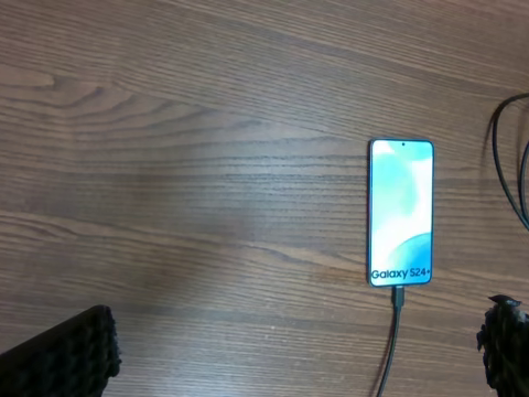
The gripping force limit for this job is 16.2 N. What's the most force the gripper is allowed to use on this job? The gripping force limit is 16.2 N.
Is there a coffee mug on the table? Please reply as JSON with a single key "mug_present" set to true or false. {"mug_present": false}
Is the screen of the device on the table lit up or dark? The screen is lit up.
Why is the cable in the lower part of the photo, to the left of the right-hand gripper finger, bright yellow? That cable isn't yellow; it is dark, close to black.
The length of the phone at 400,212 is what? About 15.6 centimetres.
